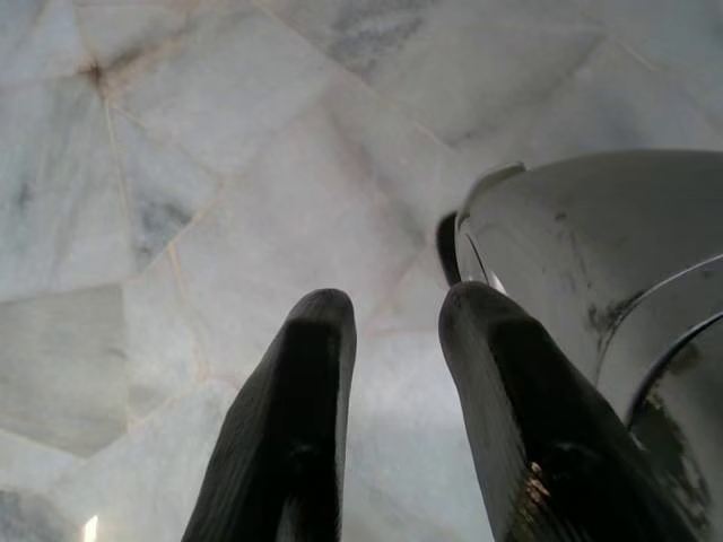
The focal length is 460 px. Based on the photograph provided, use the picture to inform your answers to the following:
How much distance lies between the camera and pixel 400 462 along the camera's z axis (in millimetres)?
662

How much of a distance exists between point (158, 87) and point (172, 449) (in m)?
0.54

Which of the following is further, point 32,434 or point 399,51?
point 32,434

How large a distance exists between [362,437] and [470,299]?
62.4 centimetres

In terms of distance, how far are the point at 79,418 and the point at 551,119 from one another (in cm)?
81.6

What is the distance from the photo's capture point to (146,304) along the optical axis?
27.11 inches

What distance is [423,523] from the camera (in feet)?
2.17

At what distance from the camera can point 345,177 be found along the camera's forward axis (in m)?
0.65

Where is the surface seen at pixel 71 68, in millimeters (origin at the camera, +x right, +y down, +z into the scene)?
(-432, -299, 683)

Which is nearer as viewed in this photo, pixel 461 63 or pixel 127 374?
pixel 461 63

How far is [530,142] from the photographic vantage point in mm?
620

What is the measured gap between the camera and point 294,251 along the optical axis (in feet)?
2.17

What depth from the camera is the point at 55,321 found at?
0.71 m

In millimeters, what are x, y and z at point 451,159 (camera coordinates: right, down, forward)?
(119, -150, 631)

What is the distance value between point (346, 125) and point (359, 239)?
0.16m

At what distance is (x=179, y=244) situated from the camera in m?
0.68

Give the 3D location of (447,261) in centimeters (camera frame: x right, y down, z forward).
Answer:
(11.5, -1.2, 63.7)

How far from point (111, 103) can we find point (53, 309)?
0.32 metres

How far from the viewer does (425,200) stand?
63.7 cm

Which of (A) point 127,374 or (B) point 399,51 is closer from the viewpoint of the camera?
(B) point 399,51
